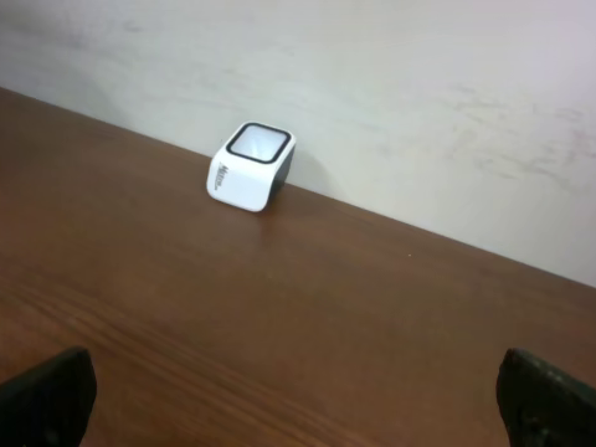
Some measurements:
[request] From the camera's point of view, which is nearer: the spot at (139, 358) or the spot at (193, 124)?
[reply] The spot at (139, 358).
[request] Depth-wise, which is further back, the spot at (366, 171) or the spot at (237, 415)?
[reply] The spot at (366, 171).
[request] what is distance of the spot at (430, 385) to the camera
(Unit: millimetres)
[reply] 342 mm.
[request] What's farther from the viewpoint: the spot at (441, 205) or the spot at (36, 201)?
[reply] The spot at (441, 205).
